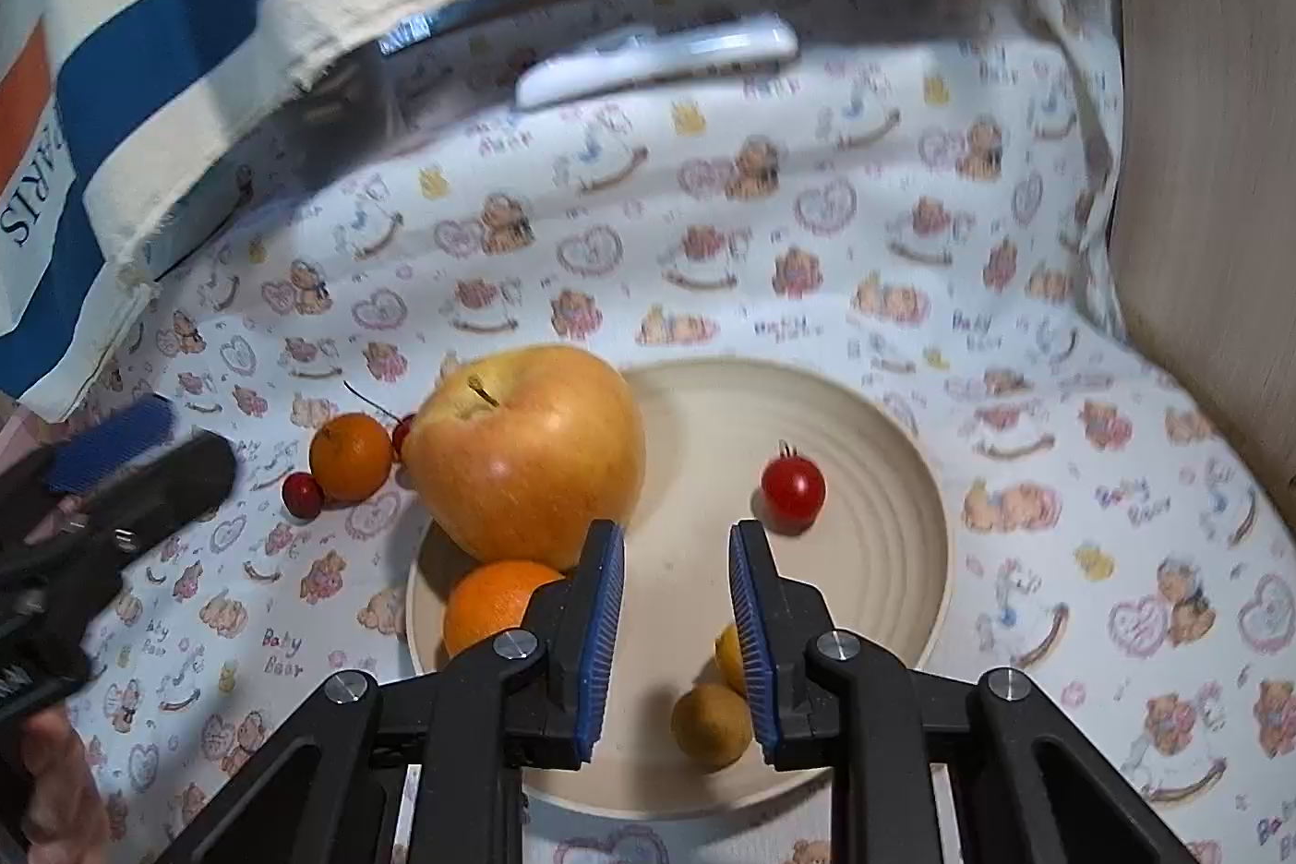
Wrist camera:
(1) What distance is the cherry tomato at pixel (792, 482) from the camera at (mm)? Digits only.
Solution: 200
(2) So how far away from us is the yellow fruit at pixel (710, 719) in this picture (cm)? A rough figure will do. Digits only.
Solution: 14
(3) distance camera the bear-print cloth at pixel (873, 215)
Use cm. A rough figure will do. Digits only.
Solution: 30
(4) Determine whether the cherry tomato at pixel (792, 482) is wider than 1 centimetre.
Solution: yes
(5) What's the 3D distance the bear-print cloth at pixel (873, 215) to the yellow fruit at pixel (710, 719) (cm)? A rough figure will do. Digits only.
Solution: 27
